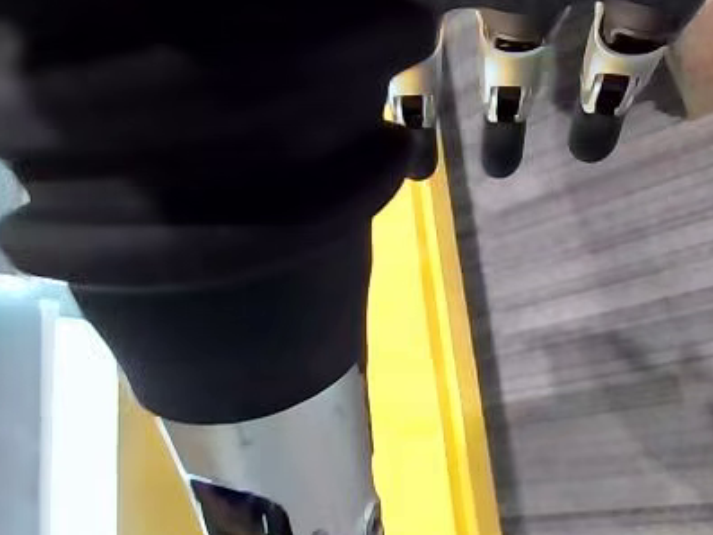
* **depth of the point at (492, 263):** 0.680 m.
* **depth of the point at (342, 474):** 0.068 m.
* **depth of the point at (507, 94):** 0.160 m.
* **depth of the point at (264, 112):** 0.049 m.
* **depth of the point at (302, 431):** 0.063 m.
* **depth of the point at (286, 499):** 0.068 m.
